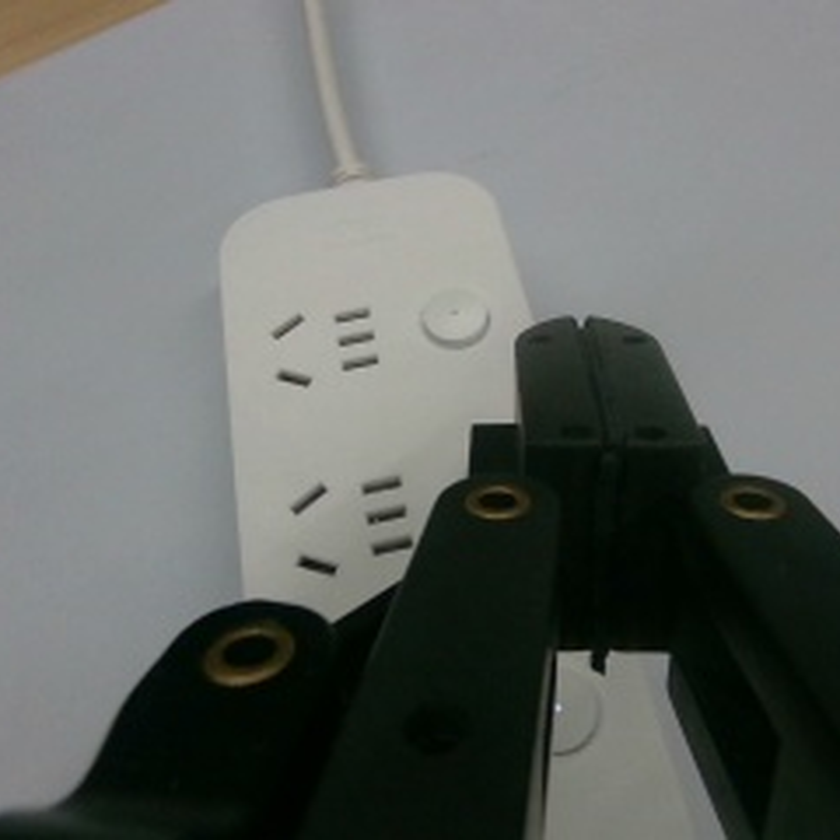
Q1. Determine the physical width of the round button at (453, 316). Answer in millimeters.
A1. 14 mm

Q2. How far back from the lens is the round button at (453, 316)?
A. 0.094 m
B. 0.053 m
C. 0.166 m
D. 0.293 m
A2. C. 0.166 m

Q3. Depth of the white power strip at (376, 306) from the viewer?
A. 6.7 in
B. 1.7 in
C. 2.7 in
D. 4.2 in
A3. A. 6.7 in

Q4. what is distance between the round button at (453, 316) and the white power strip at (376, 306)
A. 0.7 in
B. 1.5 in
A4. A. 0.7 in

